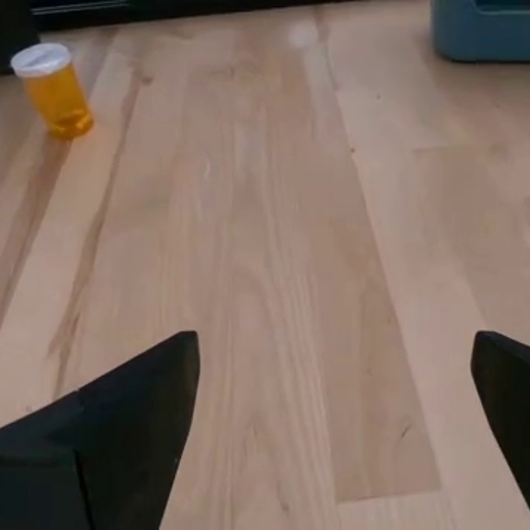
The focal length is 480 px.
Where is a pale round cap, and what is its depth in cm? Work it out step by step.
Location: (43, 58)
Endpoints: (14, 69), (68, 50)
Span in pixels = sqrt((68 - 14)**2 + (69 - 50)**2) = 57 px
True span ~ 4.4 cm
Distance = focal length * true span / span in pixels = 480 * 4.4 / 57 = 37.1 cm
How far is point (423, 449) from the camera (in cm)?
22.1
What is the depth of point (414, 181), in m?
0.35
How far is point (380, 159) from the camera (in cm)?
36.6
